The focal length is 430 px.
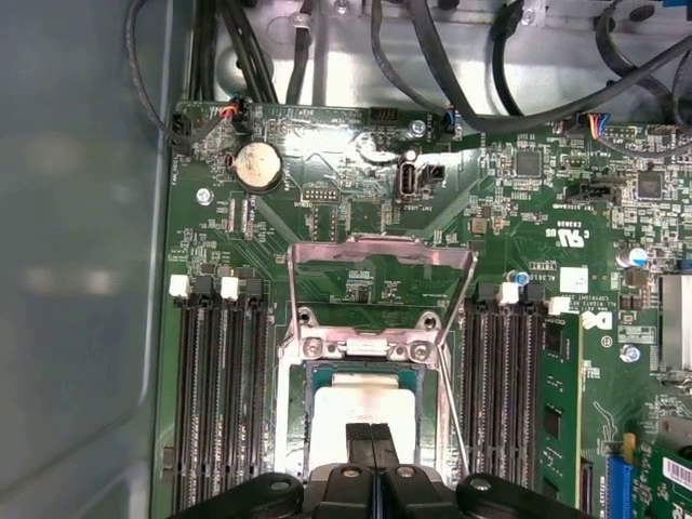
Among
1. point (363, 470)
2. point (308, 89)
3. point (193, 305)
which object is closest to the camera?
point (363, 470)

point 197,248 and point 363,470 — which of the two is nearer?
point 363,470

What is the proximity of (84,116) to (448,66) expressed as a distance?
119 mm

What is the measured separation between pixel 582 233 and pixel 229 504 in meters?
0.18

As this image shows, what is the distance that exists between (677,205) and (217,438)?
234 millimetres

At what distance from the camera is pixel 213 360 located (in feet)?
0.60

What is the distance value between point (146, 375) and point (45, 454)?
0.06 metres

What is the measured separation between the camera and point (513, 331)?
0.19 m

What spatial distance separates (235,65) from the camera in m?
0.21

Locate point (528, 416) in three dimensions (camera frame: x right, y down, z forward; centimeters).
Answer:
(8.1, 6.7, 18.8)

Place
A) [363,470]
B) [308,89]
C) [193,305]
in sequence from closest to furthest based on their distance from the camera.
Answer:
[363,470] < [193,305] < [308,89]

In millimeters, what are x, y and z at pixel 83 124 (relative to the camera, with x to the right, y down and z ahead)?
(-79, -42, 130)

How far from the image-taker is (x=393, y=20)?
0.21 metres

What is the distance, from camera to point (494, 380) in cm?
18.8

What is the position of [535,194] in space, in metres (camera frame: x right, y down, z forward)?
(0.088, -0.032, 0.196)

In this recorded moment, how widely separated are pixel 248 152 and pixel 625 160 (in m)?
0.17

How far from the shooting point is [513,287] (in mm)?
175

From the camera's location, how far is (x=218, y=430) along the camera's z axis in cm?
18.4

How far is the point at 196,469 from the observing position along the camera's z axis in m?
0.18

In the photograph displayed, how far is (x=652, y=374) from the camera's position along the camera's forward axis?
193 millimetres

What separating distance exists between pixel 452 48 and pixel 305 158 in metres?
0.10

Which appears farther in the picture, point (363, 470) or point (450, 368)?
point (450, 368)
